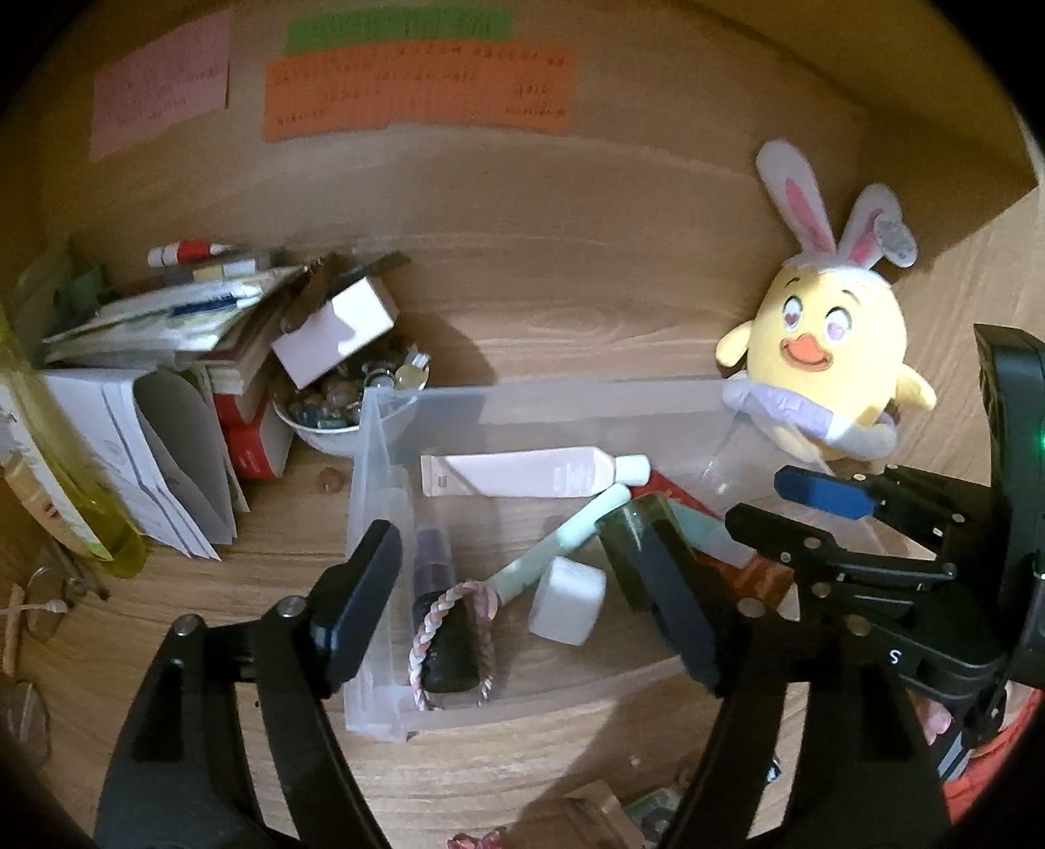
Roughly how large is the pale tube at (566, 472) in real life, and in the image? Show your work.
Real span: about 14.4 cm
Edges: (421, 472), (650, 472)
Span in the image = 650 - 421 = 229 px
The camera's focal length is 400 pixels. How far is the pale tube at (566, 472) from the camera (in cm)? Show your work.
Depth = focal length * real span / span in the image = 400 * 14.4 / 229 = 25.2 cm
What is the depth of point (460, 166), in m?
0.226
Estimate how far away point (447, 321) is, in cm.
29.8
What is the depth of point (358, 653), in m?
0.074
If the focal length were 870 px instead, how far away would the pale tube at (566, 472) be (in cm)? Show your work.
Depth = focal length * real span / span in the image = 870 * 14.4 / 229 = 54.7 cm
